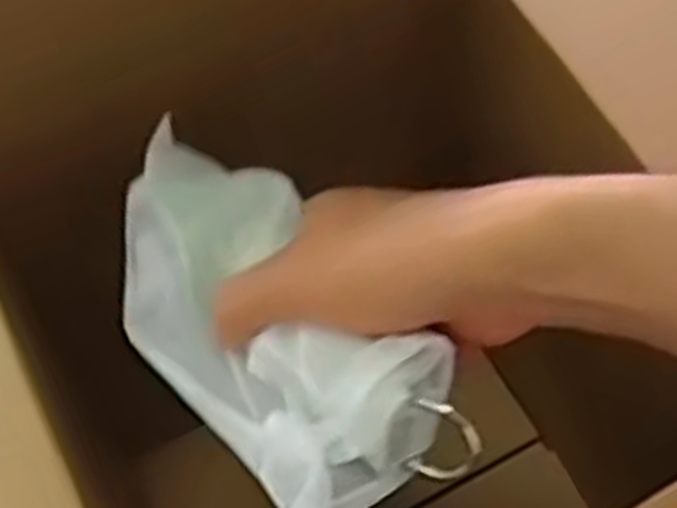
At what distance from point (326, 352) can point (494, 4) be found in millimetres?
238

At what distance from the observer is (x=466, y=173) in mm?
637

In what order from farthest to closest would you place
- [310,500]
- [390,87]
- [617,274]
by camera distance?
[390,87] → [310,500] → [617,274]

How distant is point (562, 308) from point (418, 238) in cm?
5.7

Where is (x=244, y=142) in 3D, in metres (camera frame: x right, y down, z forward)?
(-0.053, -0.064, 0.639)

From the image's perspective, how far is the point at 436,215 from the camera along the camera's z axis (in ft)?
1.24

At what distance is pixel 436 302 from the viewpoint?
39.0cm

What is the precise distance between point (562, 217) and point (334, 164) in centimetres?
29.9

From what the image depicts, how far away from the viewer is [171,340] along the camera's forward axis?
468 mm

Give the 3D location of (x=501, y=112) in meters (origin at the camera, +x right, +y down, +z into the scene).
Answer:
(0.092, -0.080, 0.610)

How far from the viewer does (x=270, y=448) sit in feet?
1.35

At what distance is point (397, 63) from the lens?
0.61 m

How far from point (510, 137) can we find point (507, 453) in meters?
0.30

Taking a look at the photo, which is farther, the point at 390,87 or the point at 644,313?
the point at 390,87

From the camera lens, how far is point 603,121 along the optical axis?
50.5cm

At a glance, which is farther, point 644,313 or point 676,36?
point 676,36

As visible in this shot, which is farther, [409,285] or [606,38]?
[606,38]

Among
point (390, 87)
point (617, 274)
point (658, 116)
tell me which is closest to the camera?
point (617, 274)

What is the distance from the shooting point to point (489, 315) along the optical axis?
0.39 meters

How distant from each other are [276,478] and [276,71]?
28.2 cm

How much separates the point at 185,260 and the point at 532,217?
0.16m

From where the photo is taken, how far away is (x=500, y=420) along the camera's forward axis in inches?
32.32

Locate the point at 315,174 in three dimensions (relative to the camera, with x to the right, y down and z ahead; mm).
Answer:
(-13, -46, 647)
